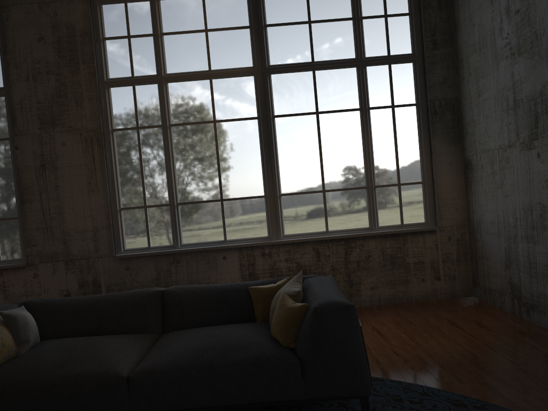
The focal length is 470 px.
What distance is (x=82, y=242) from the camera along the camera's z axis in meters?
6.18

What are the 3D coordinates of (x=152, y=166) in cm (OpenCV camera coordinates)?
(-159, -71, 624)

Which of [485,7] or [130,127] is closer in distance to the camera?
[485,7]

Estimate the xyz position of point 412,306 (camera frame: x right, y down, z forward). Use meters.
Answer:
(1.77, 1.10, 6.04)

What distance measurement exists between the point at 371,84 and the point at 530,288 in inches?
124

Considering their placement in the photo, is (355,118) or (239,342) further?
(355,118)

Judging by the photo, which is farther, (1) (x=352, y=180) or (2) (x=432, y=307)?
(1) (x=352, y=180)

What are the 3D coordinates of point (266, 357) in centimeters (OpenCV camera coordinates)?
(-4, 84, 293)

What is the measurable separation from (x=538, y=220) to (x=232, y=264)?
3.56 metres

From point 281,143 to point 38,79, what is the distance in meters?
3.23

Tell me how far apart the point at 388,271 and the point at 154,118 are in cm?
369

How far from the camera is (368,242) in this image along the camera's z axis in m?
6.26

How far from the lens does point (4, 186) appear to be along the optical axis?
621 cm

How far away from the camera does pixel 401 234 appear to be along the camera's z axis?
20.6 feet

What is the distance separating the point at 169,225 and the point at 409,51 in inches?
154

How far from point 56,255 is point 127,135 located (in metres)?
1.81

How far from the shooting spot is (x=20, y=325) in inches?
130

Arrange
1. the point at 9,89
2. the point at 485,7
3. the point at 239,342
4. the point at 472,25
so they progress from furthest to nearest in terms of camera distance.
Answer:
the point at 9,89 → the point at 472,25 → the point at 485,7 → the point at 239,342

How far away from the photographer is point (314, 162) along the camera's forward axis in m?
6.29

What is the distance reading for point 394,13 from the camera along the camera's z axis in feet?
20.5

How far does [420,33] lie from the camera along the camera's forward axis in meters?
6.26

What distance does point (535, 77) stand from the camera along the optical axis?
4491mm

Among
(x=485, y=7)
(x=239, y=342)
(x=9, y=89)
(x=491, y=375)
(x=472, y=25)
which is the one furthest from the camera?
(x=9, y=89)
